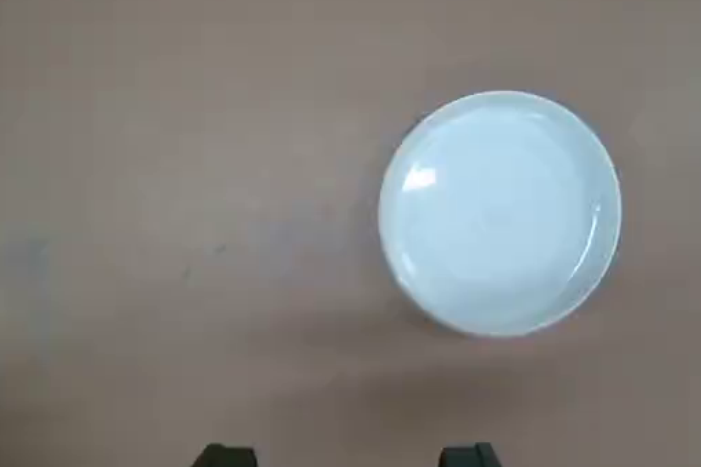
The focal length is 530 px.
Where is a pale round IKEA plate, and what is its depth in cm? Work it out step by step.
Position in the image: (500, 201)
Edge pixels: (499, 91), (499, 335)
Span in pixels = 335 - 91 = 244 px
True span ≈ 18.6 cm
Distance = focal length * true span / span in pixels = 530 * 18.6 / 244 = 40.4 cm
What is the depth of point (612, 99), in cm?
41.3
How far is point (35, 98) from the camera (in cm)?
39.8
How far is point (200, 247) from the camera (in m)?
0.412
